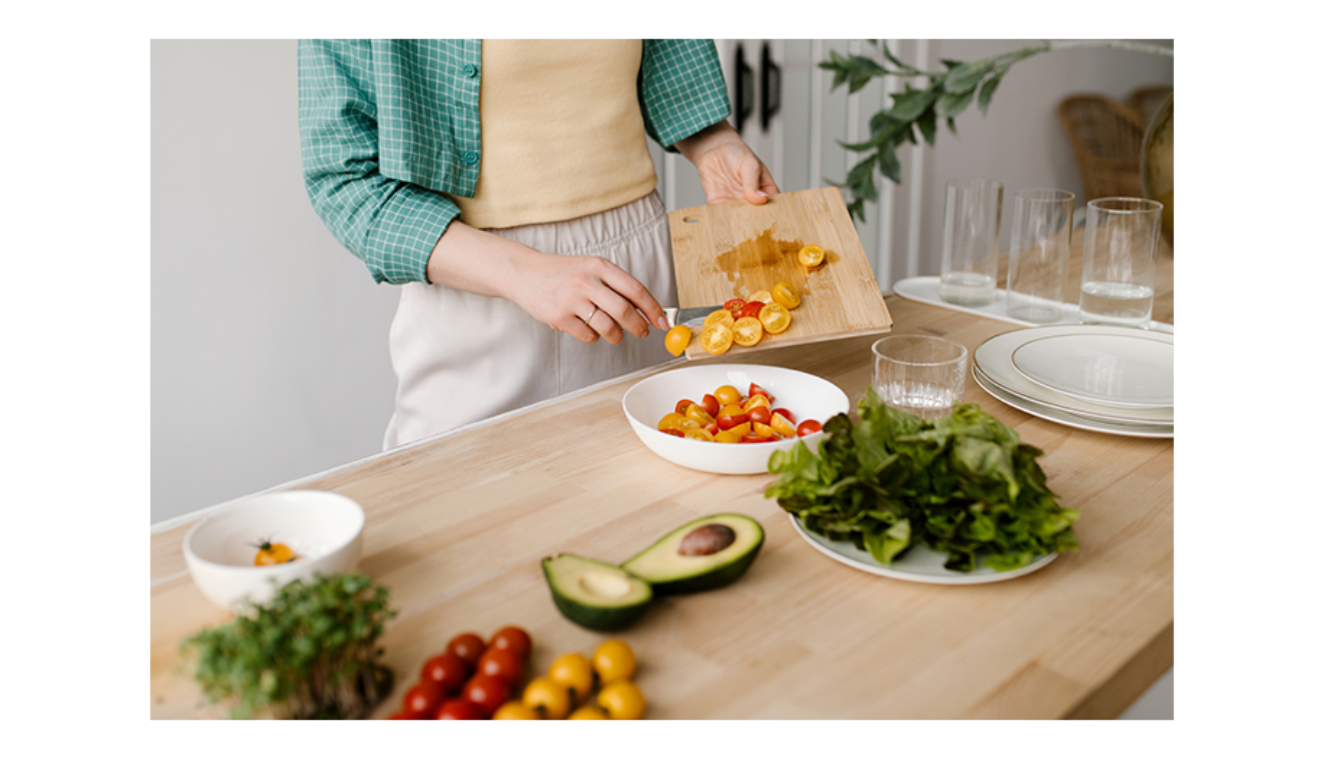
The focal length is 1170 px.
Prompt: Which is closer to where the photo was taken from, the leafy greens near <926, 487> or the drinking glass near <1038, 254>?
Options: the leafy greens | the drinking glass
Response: the leafy greens

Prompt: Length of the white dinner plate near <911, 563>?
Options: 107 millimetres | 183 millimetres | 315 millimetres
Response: 183 millimetres

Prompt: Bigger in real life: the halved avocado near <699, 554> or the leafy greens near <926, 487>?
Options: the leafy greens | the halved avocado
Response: the leafy greens

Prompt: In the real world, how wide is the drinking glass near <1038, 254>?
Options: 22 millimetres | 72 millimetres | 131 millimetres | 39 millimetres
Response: 72 millimetres

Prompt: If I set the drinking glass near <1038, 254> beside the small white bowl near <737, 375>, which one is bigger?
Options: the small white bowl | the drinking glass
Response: the small white bowl

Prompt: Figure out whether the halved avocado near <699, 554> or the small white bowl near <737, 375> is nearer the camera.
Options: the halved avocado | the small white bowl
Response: the halved avocado

